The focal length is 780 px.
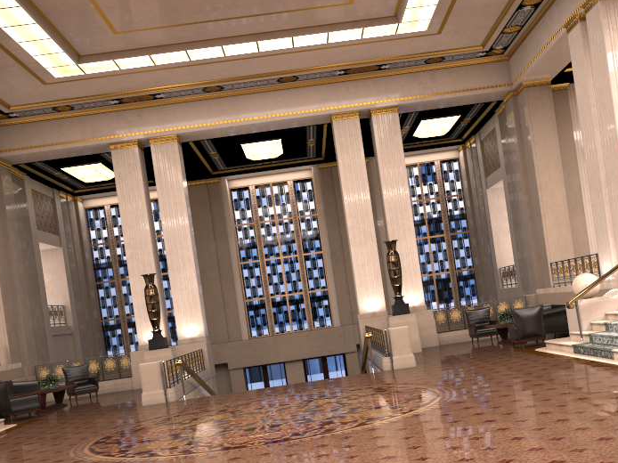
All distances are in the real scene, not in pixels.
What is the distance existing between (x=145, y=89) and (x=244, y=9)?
4.73 meters

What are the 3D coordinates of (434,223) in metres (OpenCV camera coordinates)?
(4.46, -0.26, 27.97)

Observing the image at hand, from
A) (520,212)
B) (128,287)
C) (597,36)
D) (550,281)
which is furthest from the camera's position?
(128,287)

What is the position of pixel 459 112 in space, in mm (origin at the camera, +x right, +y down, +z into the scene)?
(4401, -3460, 23290)

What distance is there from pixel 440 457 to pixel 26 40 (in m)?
12.9

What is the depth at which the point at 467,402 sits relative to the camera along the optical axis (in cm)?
914

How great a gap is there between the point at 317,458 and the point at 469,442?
1394mm

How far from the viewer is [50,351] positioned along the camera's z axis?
22524mm

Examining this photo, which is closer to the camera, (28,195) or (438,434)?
(438,434)

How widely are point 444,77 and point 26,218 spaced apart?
39.8ft

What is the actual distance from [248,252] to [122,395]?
10276 millimetres

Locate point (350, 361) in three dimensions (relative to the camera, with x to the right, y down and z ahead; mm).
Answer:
(1417, 4466, 26590)

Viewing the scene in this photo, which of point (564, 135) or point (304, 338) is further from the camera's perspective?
point (304, 338)

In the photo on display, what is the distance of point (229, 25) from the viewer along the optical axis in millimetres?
16839

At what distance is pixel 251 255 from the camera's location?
27.9m

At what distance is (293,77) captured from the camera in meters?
20.2

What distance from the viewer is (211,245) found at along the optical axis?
27.3 meters

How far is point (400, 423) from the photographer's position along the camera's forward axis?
27.3 ft

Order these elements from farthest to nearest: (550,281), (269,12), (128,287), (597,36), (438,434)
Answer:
(128,287), (550,281), (269,12), (597,36), (438,434)

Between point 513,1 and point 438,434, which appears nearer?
point 438,434

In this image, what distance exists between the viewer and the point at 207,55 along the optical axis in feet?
59.4

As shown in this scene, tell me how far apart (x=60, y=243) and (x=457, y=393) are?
1824 centimetres

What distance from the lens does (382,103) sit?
20.7 metres
